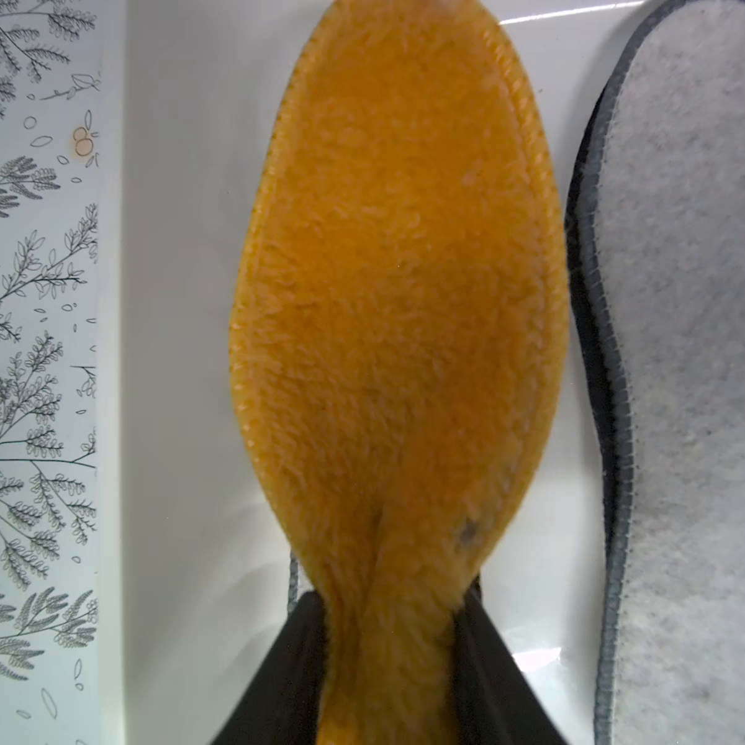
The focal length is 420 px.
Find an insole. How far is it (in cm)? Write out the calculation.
Pixel: (399, 290)
Edge pixels: (230, 372), (562, 372)
Size in the image = 562 − 230 = 332 px
Actual size ≈ 7.1 cm
Depth = focal length × actual size / size in the image = 420 × 7.1 / 332 = 9.0 cm
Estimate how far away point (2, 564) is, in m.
0.19
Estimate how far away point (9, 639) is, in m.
0.19
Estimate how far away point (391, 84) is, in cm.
9.6
